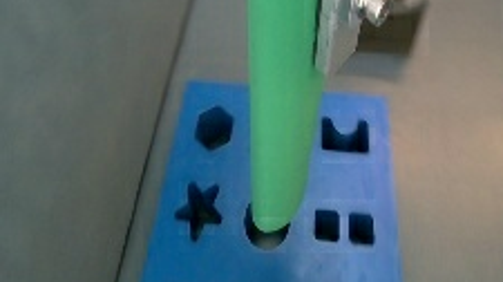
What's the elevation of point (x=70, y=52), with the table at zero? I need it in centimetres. ~9.0 centimetres
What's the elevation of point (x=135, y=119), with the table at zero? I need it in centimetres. ~2.5 centimetres
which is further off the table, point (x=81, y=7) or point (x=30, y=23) Point (x=30, y=23)
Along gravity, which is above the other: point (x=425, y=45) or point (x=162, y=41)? Point (x=162, y=41)
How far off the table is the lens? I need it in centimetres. ~36.9 centimetres
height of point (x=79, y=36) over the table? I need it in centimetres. ~8.9 centimetres
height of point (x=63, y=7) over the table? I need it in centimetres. ~10.7 centimetres
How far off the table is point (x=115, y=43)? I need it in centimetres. ~6.1 centimetres
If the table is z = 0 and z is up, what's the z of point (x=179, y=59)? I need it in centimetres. ~0.0 centimetres
